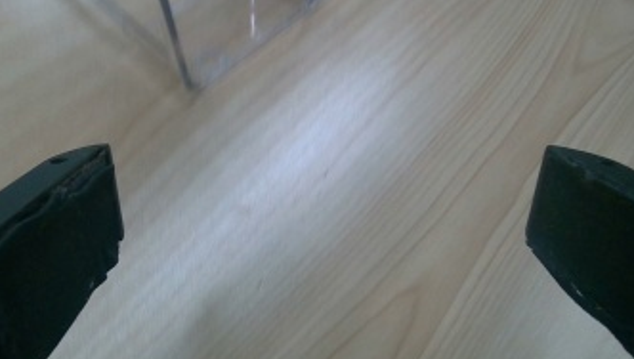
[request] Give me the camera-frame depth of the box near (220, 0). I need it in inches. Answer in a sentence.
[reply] The distance from the camera to the box near (220, 0) is 8.0 in.
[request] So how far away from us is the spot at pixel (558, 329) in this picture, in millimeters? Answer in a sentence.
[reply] From the viewpoint of this photo, the spot at pixel (558, 329) is 155 mm away.
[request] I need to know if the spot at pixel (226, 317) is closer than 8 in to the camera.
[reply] Yep
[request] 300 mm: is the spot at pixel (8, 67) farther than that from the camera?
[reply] Nope
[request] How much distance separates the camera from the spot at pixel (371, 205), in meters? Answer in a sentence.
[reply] From the viewpoint of this photo, the spot at pixel (371, 205) is 0.167 m away.
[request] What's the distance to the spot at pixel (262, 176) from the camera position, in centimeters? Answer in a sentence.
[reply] The camera is separated from the spot at pixel (262, 176) by 16.7 cm.
